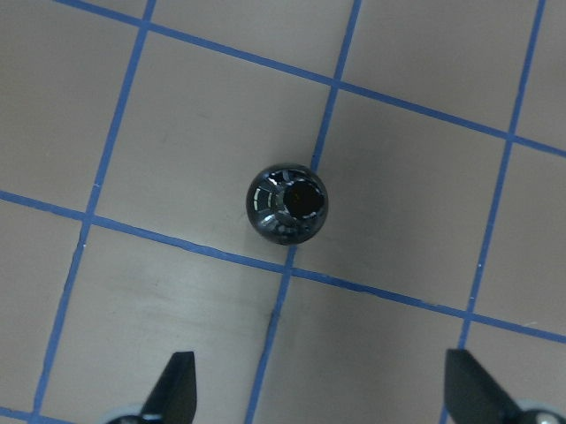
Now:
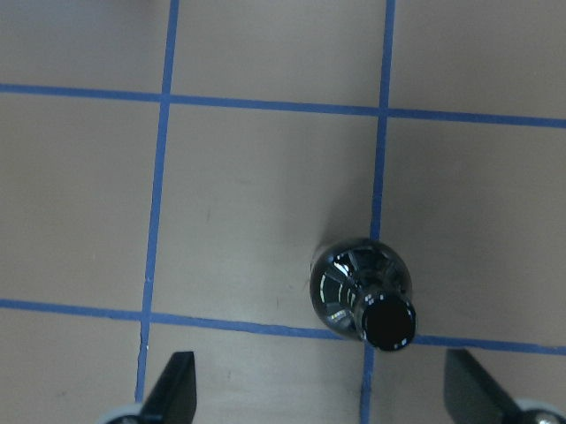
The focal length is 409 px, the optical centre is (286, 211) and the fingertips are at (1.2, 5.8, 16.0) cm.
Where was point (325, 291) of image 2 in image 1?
[258, 201]
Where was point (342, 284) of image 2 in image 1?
[272, 192]
